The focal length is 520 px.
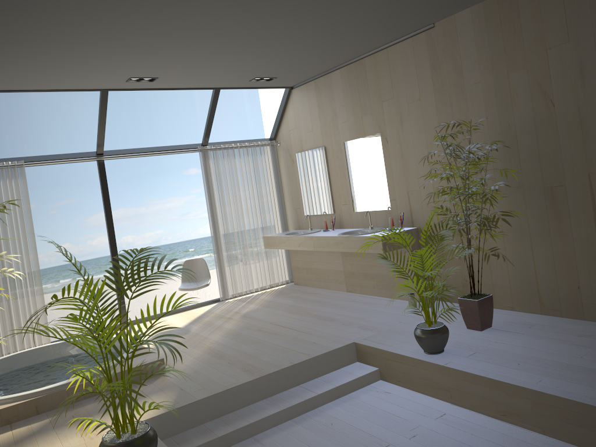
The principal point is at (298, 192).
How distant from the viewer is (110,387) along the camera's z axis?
255 cm

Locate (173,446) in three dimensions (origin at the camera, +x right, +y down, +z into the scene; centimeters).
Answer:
(-81, 165, 334)

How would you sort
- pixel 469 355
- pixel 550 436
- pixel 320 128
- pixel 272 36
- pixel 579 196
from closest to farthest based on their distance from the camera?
pixel 550 436 < pixel 469 355 < pixel 579 196 < pixel 272 36 < pixel 320 128

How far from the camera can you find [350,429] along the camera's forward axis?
3425mm

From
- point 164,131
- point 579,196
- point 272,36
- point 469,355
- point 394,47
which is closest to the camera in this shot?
point 469,355

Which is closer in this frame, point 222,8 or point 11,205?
point 222,8

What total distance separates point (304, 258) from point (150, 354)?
3.01m

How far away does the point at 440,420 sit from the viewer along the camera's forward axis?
3368mm

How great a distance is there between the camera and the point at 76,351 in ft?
17.2

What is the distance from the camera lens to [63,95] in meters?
15.6

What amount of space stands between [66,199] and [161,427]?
44.4ft

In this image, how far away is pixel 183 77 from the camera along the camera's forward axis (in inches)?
223

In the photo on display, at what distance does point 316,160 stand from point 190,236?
10975 mm

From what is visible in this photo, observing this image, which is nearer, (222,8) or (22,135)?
(222,8)

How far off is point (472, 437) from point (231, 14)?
10.9 feet

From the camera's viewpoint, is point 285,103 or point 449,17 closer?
point 449,17

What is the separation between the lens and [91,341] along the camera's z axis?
2.54 meters

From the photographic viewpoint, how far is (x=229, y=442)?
11.2 ft

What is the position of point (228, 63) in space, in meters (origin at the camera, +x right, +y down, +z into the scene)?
(-0.72, -1.34, 5.36)

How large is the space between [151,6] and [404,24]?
241cm

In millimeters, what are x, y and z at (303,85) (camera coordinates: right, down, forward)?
(73, -1427, 6849)

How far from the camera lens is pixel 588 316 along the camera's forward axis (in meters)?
4.08

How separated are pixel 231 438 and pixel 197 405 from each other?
34 centimetres
